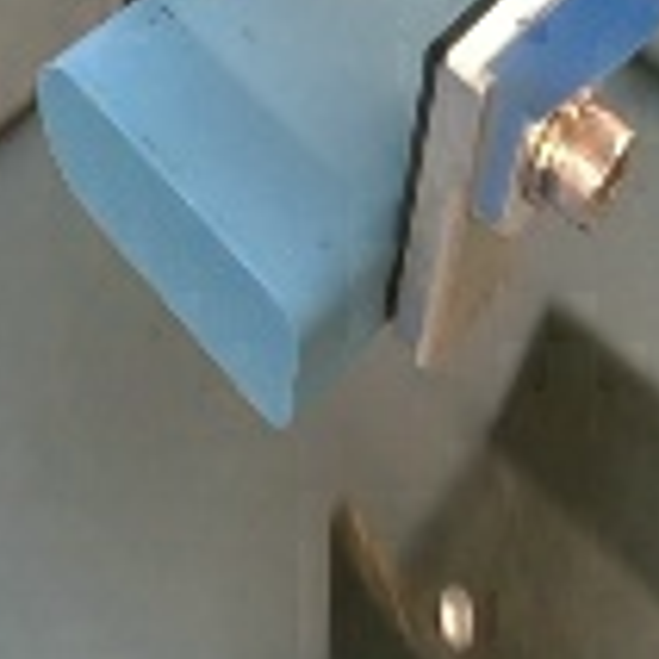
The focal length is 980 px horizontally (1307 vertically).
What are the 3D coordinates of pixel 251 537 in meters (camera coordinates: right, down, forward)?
(-0.025, 0.050, 0.309)

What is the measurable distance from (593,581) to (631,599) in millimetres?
11

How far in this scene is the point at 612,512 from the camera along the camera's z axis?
0.983ft

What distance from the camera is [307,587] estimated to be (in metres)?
0.301

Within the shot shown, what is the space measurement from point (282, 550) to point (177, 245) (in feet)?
0.601

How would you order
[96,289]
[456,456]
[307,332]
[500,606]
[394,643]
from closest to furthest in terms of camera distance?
1. [307,332]
2. [394,643]
3. [500,606]
4. [456,456]
5. [96,289]

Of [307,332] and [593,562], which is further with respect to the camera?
[593,562]

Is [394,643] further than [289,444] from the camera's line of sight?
No

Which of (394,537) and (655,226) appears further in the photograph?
(655,226)

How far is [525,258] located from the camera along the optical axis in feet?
1.182

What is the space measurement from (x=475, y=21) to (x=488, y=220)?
0.057ft

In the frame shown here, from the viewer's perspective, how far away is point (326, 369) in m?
0.132

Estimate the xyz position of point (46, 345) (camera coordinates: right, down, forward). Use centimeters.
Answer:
(-10.1, 0.4, 34.0)

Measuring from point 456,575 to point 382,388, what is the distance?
5.8 cm

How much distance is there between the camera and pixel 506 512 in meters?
0.307

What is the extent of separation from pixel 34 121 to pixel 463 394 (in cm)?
19.1

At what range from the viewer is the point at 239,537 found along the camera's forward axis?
0.308 metres

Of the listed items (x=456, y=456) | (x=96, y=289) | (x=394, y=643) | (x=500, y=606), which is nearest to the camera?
(x=394, y=643)

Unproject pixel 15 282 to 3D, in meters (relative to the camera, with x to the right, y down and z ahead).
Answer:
(-0.116, -0.013, 0.352)

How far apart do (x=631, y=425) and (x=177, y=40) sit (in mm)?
196

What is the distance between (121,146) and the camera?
0.135 metres

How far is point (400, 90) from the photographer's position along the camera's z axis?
5.68 inches

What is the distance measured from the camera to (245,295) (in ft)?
0.418
